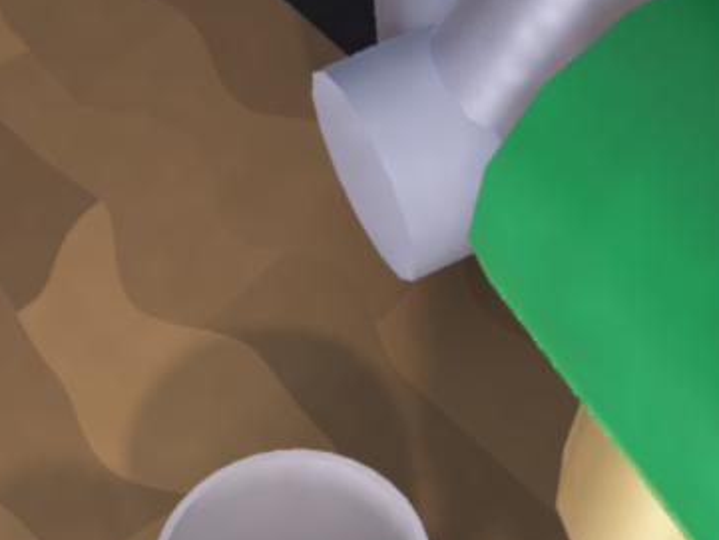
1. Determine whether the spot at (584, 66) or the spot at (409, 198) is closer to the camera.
the spot at (584, 66)
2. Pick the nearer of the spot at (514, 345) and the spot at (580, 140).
the spot at (580, 140)
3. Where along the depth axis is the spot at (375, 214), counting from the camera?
38 inches
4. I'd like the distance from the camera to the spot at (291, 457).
34 inches
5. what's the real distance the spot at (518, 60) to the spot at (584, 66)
14 inches
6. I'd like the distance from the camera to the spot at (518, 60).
35 inches
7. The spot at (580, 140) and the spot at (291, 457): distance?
14 inches
